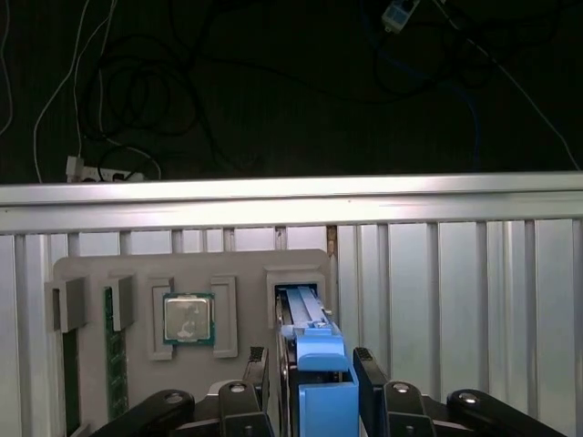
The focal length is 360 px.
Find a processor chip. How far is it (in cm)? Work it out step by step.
Position in the image: (189, 323)
Edges: (164, 318), (212, 318)
Size in the image = 212 − 164 = 48 px
Actual size ≈ 3.4 cm
Distance from the camera = focal length × actual size ÷ size in the image = 360 × 3.4 ÷ 48 = 25.5 cm
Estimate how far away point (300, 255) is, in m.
0.272
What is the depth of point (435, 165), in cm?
112.5
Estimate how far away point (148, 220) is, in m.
0.275
